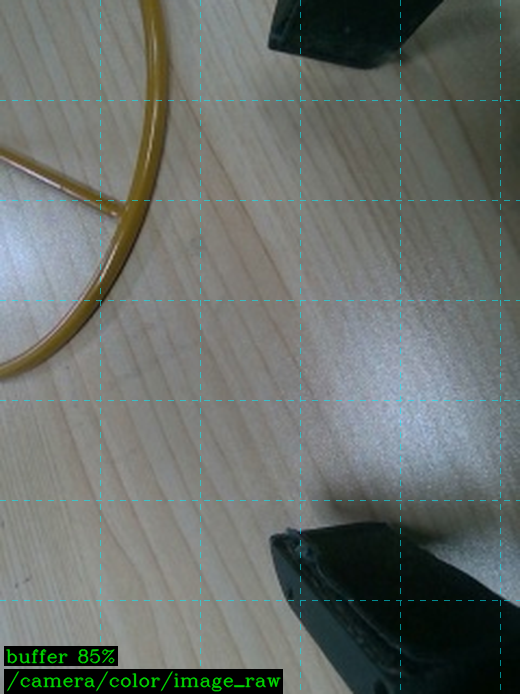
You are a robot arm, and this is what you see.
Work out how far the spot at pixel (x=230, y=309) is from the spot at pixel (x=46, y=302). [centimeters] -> approx 6.9 cm
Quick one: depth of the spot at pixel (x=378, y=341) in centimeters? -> Somewhere near 11.2 cm.
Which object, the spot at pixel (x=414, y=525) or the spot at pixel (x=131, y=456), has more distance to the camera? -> The farther one is the spot at pixel (x=131, y=456).
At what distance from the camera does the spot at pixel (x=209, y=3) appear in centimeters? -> The spot at pixel (x=209, y=3) sits about 12.9 cm away.
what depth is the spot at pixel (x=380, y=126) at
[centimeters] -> 11.0 cm.
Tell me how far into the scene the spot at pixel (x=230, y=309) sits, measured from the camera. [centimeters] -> 12.8 cm.
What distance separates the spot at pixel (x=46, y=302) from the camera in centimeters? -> It's roughly 15.6 cm from the lens.
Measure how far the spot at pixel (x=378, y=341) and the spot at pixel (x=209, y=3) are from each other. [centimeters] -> Best guess: 10.4 cm.
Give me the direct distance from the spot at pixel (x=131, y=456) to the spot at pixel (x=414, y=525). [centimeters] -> It comes to 8.3 cm.
